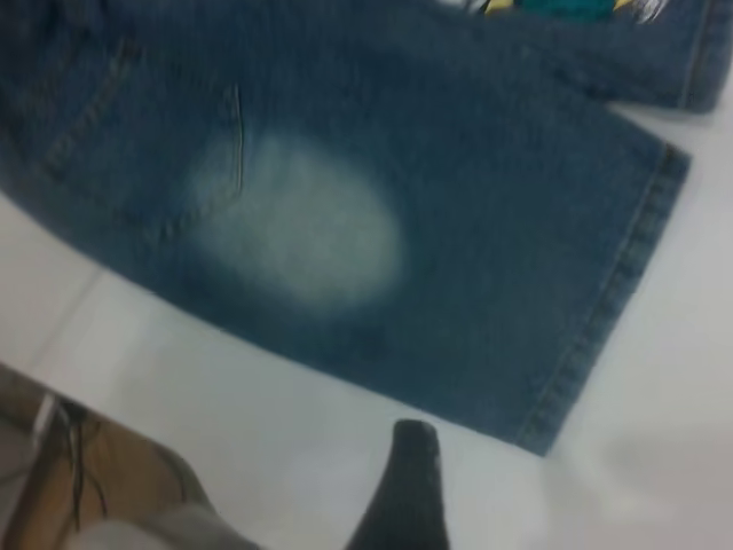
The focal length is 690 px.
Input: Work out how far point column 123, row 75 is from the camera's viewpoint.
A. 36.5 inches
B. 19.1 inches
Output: B
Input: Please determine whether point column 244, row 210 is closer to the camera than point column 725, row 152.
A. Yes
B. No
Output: B
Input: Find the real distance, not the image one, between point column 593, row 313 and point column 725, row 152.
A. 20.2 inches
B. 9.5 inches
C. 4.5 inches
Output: C
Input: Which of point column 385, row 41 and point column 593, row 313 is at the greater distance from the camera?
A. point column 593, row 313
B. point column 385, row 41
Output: B
